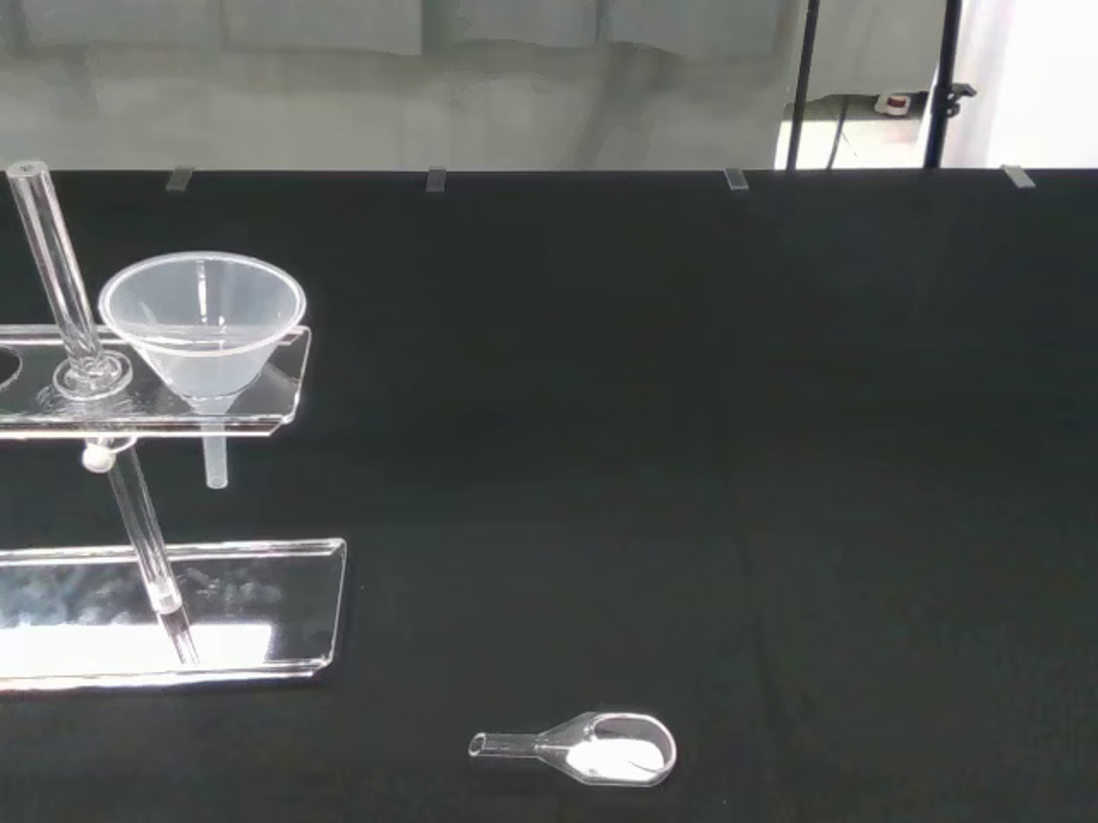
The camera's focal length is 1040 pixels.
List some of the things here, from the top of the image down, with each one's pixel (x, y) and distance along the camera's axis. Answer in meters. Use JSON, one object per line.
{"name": "clear plastic funnel", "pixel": [208, 324], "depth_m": 0.509}
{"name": "clear acrylic funnel stand", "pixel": [208, 347], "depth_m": 0.495}
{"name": "clear glass scoop", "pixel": [623, 750], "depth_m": 0.553}

